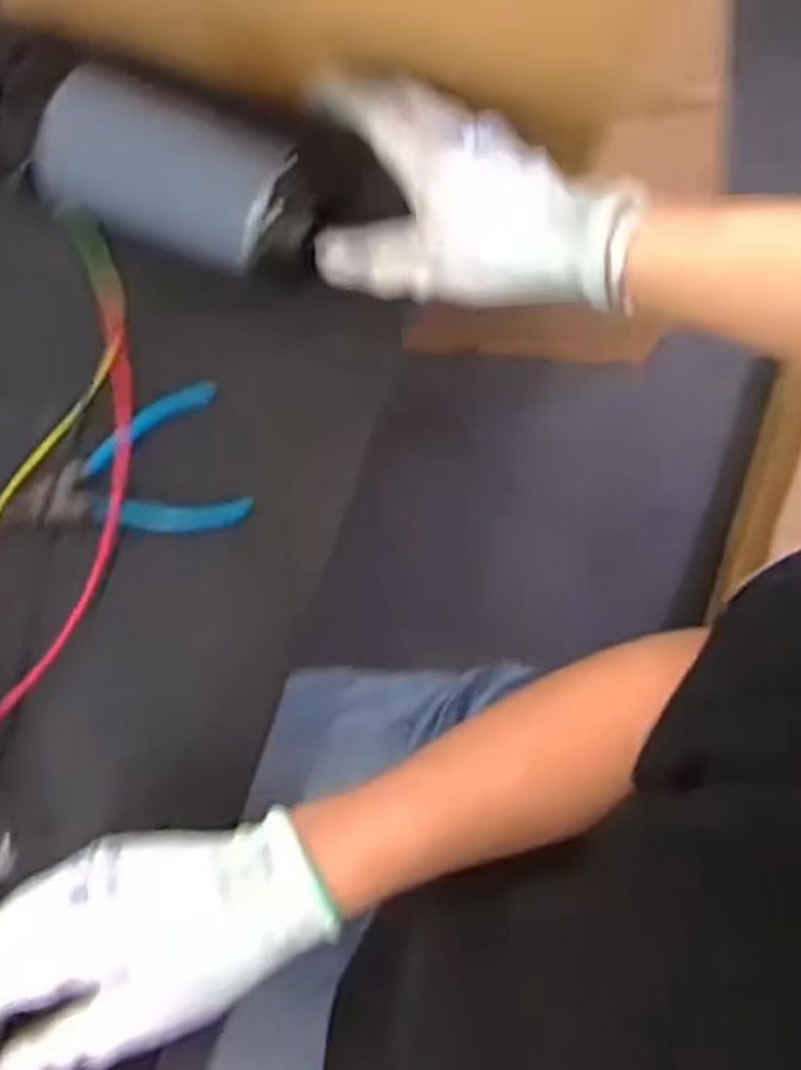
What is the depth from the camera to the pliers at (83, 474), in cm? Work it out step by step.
Edges: (8, 515), (253, 503)
Actual size parallel to the image plane ≈ 13.9 cm
Size in the image = √((253 − 8)² + (515 − 503)²) = 245 px
Focal length ≈ 960 px
Distance = focal length × actual size ÷ size in the image = 960 × 13.9 ÷ 245 = 54.5 cm
